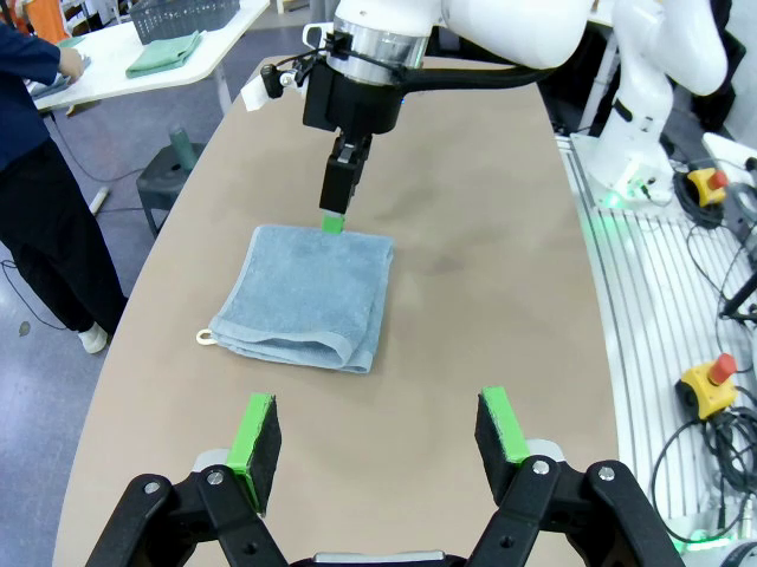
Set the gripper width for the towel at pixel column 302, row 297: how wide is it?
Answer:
I'd put it at 18.4 cm.
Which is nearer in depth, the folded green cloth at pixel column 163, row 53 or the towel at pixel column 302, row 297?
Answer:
The towel, it seems.
